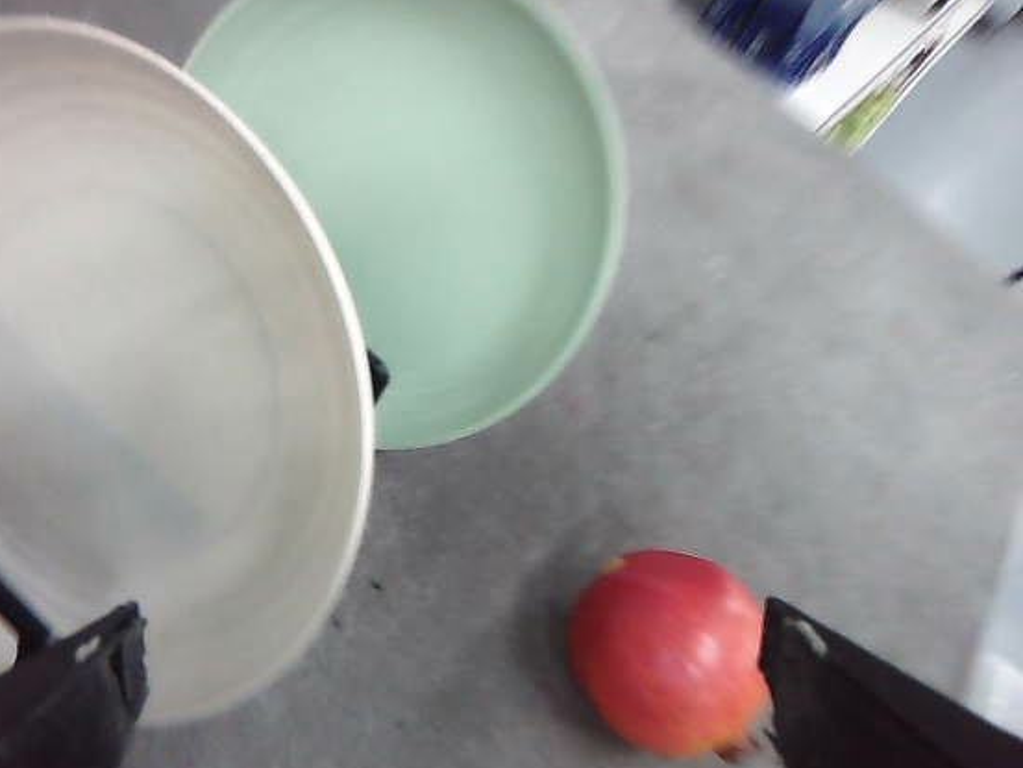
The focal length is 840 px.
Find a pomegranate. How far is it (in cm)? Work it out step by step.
Pixel: (663, 639)
Opposite edges: (668, 550), (668, 754)
Span in pixels = 754 - 550 = 204 px
Real span ≈ 8.1 cm
Distance from the camera = focal length · real span / span in pixels = 840 · 8.1 / 204 = 33.4 cm
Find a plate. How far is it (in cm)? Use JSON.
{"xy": [104, 350], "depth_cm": 27.1}
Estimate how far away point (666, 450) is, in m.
0.478
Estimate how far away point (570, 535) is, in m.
0.422
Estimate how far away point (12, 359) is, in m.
0.278
